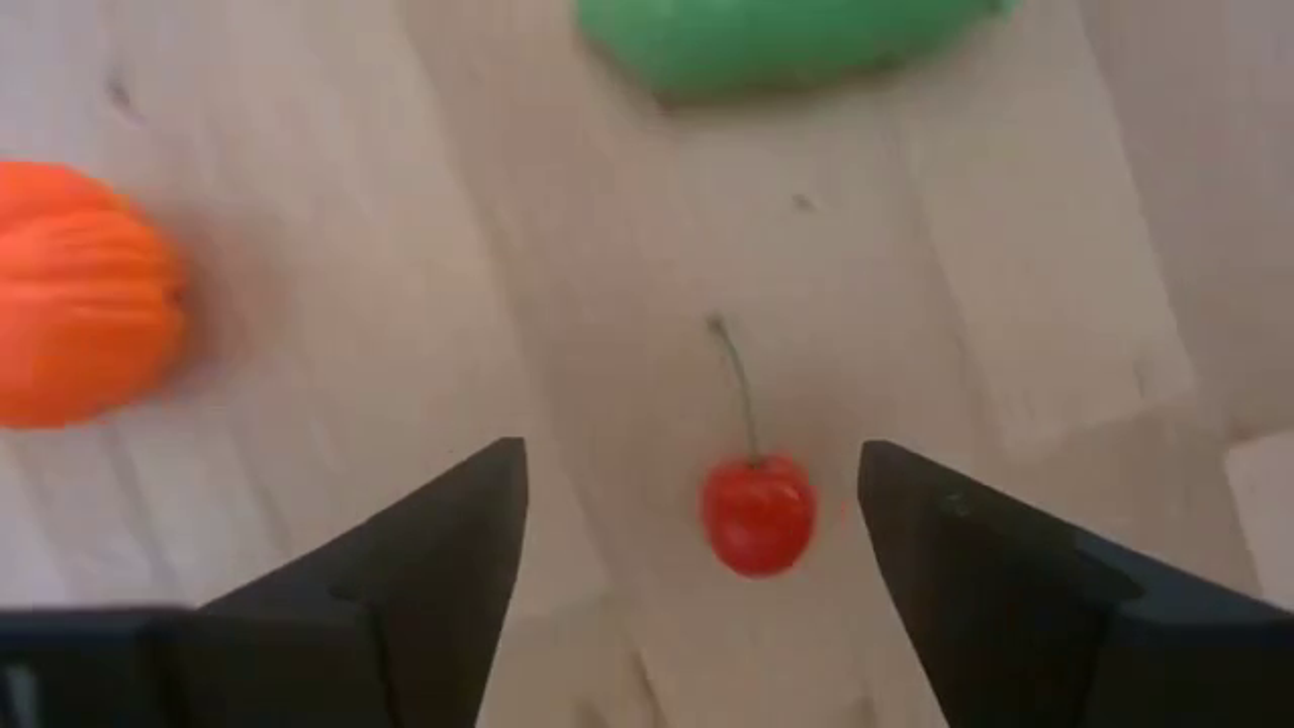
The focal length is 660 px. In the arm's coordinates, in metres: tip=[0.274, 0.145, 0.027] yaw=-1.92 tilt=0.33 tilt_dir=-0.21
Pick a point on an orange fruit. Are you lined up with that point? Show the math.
Orange fruit: at (83, 294)
Going straight down, the gripper lands at: (699, 434)
Gap right in the image ≈ -0.113 m
Gap up in the image ≈ 0.030 m
Image right, in the arm's axes = (cos(yaw), sin(yaw)) = (cos(-1.92), sin(-1.92)) = (-0.342, -0.940)
Image up, in the arm's axes = (-sin(yaw), cos(yaw)) = (0.940, -0.342)
Move = gap right · image right + gap up · image up = -0.113 · (-0.342, -0.940) + 0.030 · (0.940, -0.342) = (0.067, 0.096) m
Target = tip + move = (0.274, 0.145) + (0.067, 0.096) = (0.341, 0.241) m
Distance to move = √(0.067² + 0.096²) = 0.117 m
Lined up (within 0.02 m)? 0.117 ≥ 0.02, so no
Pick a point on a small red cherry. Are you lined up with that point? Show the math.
Small red cherry: at (761, 512)
Going straight down, the gripper lands at: (699, 434)
Gap right in the image ≈ 0.012 m
Gap up in the image ≈ -0.015 m
Image right, in the arm's axes = (cos(yaw), sin(yaw)) = (cos(-1.92), sin(-1.92)) = (-0.342, -0.940)
Image up, in the arm's axes = (-sin(yaw), cos(yaw)) = (0.940, -0.342)
Move = gap right · image right + gap up · image up = 0.012 · (-0.342, -0.940) + (-0.015) · (0.940, -0.342) = (-0.018, -0.006) m
Target = tip + move = (0.274, 0.145) + (-0.018, -0.006) = (0.256, 0.139) m
Distance to move = √((-0.018)² + (-0.006)²) = 0.019 m
Lined up (within 0.02 m)? 0.019 < 0.02, so yes
